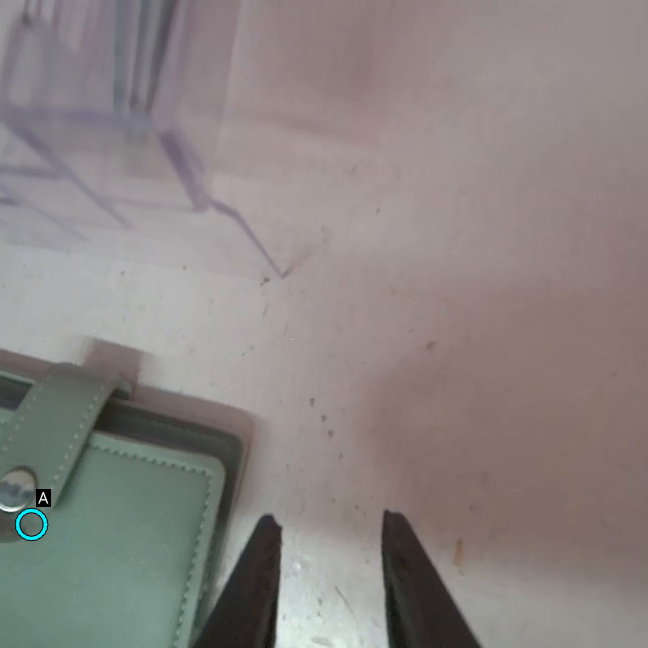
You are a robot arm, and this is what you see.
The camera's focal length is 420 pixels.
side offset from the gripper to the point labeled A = left 0.080 meters
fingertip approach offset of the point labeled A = 0.016 meters
